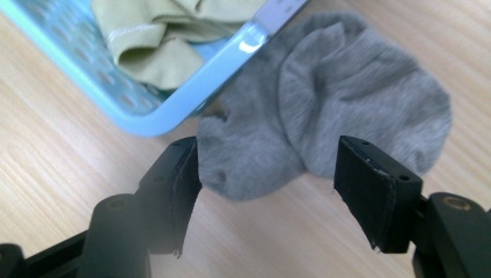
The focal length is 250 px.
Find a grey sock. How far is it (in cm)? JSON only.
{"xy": [330, 109], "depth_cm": 15.0}
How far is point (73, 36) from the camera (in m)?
0.12
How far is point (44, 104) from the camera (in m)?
0.19
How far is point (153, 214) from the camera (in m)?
0.07
